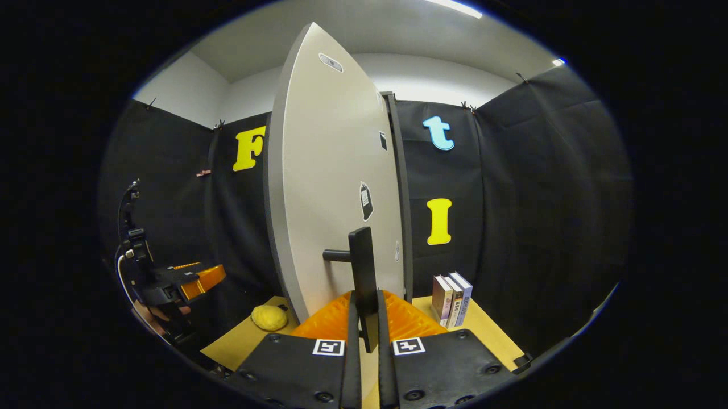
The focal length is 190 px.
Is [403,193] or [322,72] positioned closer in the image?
[322,72]

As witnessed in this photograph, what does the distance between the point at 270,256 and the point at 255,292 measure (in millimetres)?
327

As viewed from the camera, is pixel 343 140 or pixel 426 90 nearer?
pixel 343 140

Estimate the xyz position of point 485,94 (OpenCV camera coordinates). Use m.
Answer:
(0.971, -1.045, 0.942)

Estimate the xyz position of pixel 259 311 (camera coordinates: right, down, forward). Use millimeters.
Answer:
(-425, 472, 535)

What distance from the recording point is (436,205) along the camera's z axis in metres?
0.938

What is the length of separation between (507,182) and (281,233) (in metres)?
1.056

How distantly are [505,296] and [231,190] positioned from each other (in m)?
1.698

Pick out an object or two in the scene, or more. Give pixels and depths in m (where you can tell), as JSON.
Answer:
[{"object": "table", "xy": [488, 329]}, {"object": "grey door", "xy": [324, 187], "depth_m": 0.147}]

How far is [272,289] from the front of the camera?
885 millimetres

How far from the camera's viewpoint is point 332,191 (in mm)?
157

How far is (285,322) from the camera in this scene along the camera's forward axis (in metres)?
0.583

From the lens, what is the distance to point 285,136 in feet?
0.349

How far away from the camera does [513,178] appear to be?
2.324 feet

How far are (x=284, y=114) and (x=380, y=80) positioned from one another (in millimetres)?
1231

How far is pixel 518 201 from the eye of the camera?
68.6 cm

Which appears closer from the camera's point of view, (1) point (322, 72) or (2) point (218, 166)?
(1) point (322, 72)

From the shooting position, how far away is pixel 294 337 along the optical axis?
0.206 feet
